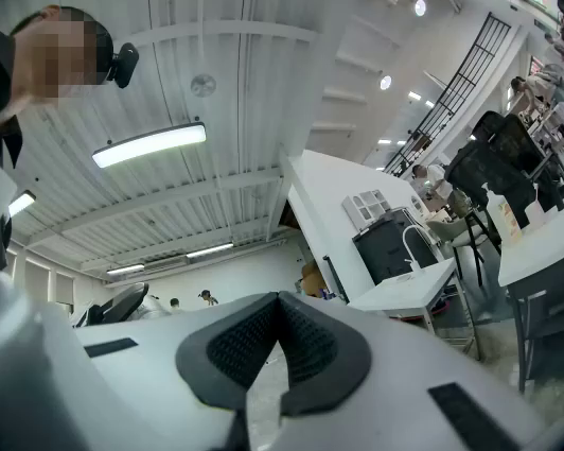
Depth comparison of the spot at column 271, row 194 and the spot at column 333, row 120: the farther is the spot at column 333, row 120.
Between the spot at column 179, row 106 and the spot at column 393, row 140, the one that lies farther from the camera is the spot at column 393, row 140.
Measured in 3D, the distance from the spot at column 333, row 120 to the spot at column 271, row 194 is 17 ft.
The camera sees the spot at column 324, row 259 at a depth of 7 ft.
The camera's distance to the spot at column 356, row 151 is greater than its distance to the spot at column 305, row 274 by 14 ft.
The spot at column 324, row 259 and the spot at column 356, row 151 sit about 22 ft from each other.
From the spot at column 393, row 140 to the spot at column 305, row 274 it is 26 ft.
